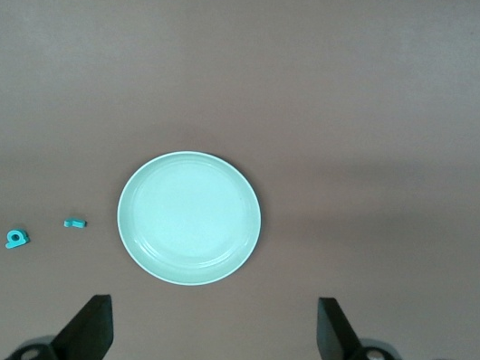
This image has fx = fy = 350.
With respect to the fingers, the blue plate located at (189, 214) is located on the left.
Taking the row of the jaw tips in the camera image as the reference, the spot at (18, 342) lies below it.
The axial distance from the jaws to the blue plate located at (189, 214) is 34.0 cm.
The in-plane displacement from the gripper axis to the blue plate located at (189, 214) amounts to 6.0 cm left and 3.3 cm down.
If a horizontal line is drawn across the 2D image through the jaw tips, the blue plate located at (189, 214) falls above it.
